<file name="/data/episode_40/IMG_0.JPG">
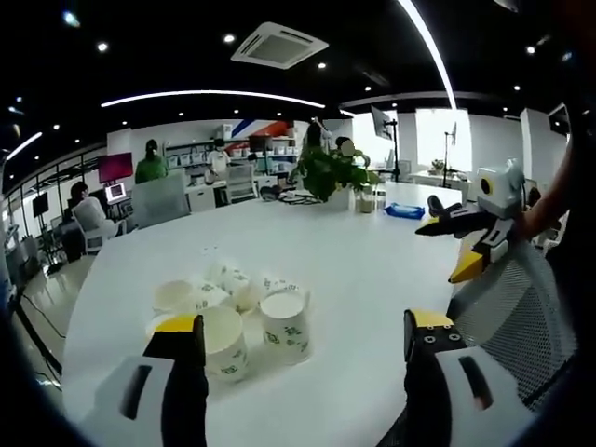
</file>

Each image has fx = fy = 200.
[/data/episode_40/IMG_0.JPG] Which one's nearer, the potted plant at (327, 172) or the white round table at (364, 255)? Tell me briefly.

The nearer one is the white round table.

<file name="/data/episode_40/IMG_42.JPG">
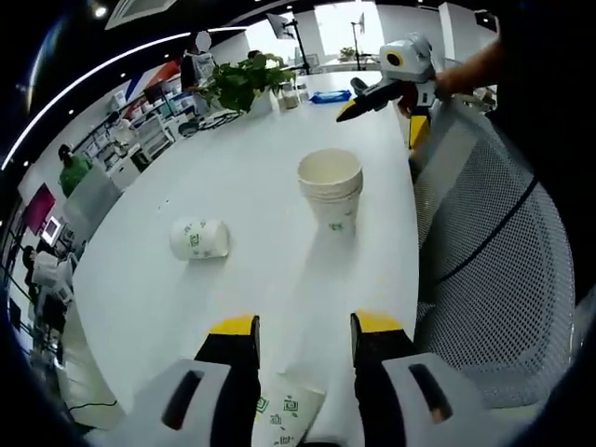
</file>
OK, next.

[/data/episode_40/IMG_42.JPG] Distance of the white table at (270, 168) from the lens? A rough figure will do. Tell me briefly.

Roughly 44 cm from the viewpoint.

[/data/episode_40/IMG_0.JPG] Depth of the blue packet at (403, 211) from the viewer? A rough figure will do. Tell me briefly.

74 cm from the camera.

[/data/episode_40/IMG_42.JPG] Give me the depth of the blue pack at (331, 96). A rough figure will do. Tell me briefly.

It's 70 cm away.

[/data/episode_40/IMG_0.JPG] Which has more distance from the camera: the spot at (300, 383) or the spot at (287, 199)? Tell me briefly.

The spot at (287, 199), I'd say.

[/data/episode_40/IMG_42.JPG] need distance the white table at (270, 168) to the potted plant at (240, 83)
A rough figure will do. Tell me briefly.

approx 45 cm

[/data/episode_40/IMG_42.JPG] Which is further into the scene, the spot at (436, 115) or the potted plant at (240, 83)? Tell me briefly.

It would be the potted plant at (240, 83).

